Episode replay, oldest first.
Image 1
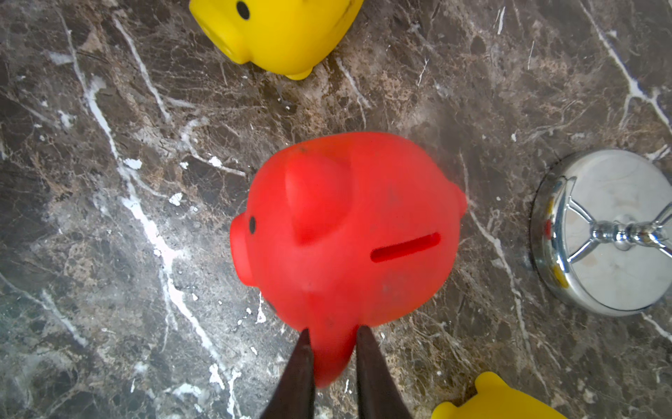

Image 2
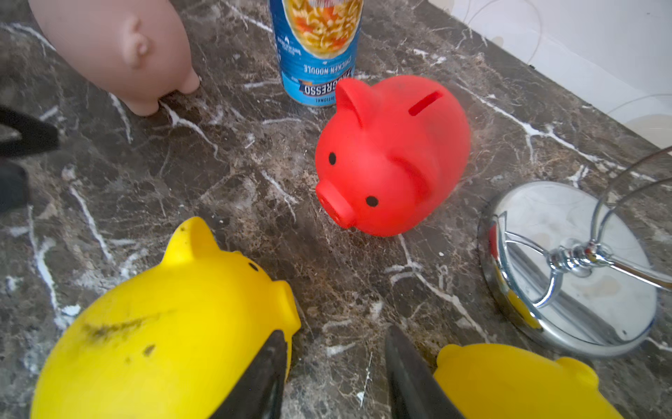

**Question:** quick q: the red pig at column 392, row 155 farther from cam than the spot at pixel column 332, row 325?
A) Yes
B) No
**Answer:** B) No

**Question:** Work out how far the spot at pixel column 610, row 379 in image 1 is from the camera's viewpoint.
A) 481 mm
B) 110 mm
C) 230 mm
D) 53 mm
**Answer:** C) 230 mm

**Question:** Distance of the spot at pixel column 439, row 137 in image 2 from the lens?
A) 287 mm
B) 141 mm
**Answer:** B) 141 mm

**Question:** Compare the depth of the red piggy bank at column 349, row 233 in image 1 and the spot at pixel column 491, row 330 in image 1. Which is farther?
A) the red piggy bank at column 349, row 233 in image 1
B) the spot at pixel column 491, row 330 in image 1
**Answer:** B) the spot at pixel column 491, row 330 in image 1

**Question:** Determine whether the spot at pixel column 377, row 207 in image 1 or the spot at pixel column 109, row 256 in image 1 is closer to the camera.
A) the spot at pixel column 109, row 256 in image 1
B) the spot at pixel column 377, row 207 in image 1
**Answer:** B) the spot at pixel column 377, row 207 in image 1

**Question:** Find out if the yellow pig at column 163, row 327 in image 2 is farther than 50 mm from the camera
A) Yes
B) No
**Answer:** A) Yes

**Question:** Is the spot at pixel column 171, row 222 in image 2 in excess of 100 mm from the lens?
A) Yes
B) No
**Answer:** A) Yes

